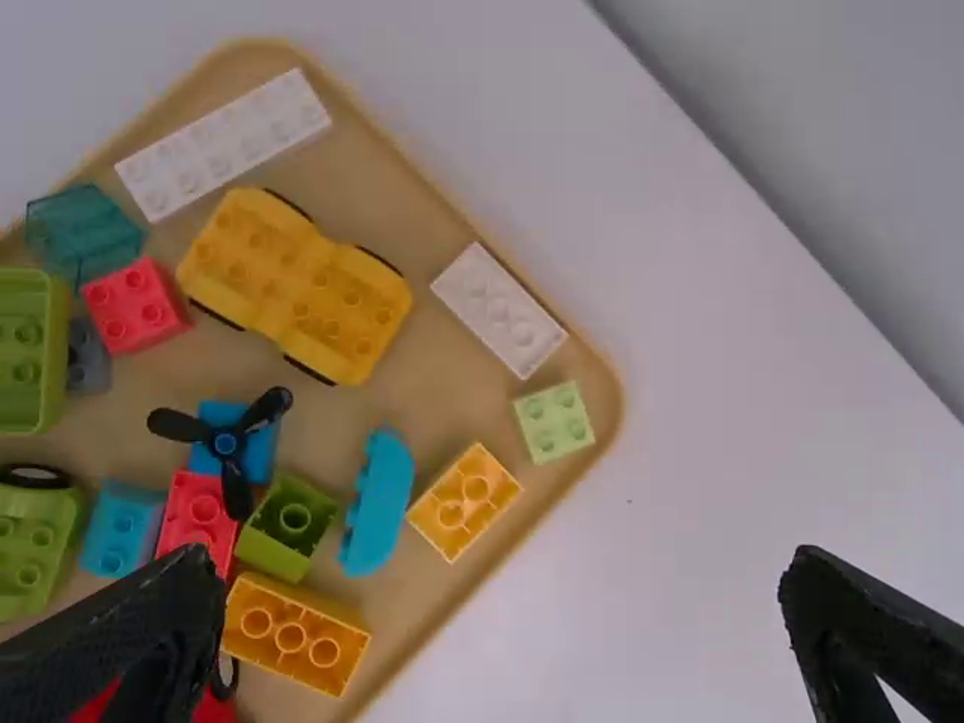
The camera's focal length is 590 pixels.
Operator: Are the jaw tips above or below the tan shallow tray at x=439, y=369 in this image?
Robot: Below
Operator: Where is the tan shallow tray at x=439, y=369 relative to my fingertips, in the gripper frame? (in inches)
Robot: Left: 1.1 in; down: 2.3 in; forward: 7.6 in
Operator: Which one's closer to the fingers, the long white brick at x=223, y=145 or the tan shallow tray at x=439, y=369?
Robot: The tan shallow tray
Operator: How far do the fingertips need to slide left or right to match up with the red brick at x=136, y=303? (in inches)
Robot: Left: 6.2 in
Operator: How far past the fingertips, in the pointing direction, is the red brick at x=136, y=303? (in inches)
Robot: 6.8 in
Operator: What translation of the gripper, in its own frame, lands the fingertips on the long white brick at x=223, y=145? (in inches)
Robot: Left: 5.0 in; up: 1.8 in; forward: 8.8 in
